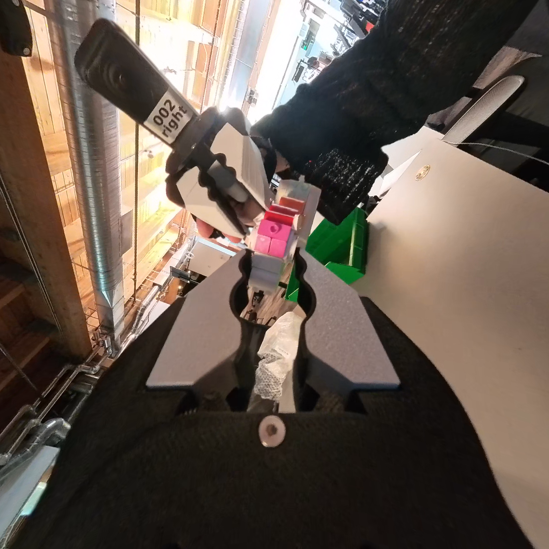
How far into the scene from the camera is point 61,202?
3.063 m

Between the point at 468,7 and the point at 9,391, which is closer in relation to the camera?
the point at 468,7

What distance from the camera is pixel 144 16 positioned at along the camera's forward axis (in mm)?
2625

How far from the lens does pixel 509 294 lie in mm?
267

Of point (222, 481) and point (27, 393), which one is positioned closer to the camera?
point (222, 481)

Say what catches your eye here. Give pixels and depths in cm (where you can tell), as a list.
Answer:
- pale table (445, 267): 36.1 cm
- clear plastic bag (276, 350)

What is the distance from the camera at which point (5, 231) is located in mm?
2312

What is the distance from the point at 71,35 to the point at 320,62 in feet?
13.592

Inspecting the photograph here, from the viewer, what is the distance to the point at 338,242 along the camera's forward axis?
0.762 meters

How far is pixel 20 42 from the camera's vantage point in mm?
1372

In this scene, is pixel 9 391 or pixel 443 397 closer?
pixel 443 397

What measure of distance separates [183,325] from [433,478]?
0.247 ft

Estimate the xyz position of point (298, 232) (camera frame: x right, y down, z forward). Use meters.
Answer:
(0.014, -0.025, 0.134)

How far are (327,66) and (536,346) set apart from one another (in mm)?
368

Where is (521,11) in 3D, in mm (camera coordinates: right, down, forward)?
(208, -221, 194)

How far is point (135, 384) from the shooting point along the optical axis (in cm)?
6.3

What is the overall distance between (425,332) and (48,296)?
13.561 ft

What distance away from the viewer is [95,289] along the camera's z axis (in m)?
3.425
